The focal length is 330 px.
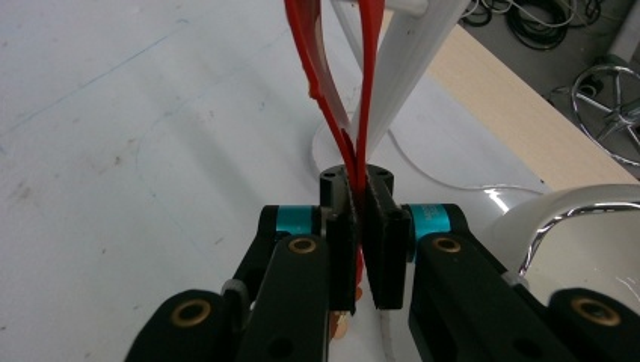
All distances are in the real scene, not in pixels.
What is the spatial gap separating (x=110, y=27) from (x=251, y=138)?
13.2cm

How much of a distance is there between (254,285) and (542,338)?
0.181 ft

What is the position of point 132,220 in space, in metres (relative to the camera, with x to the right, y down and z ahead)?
(-0.111, 0.023, 0.193)

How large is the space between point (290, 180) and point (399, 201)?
7.0cm

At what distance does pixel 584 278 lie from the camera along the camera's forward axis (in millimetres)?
167

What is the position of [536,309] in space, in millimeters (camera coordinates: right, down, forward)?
(41, 24, 61)

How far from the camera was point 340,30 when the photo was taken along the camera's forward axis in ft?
0.80

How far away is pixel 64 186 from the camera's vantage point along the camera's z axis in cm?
19.6

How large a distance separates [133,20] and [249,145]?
0.427 feet

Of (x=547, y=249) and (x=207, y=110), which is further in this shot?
(x=207, y=110)

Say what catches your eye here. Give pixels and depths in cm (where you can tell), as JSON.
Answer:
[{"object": "stand", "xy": [411, 68], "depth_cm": 11.6}, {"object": "red strap", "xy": [366, 98]}]

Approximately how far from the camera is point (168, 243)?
0.629ft

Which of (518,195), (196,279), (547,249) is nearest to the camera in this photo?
(547,249)

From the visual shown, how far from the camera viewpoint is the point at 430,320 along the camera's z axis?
7.0cm

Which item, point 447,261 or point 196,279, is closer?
point 447,261

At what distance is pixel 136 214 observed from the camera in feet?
0.64

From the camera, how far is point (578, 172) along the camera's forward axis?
22.1cm

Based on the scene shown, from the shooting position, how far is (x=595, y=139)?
0.95 m
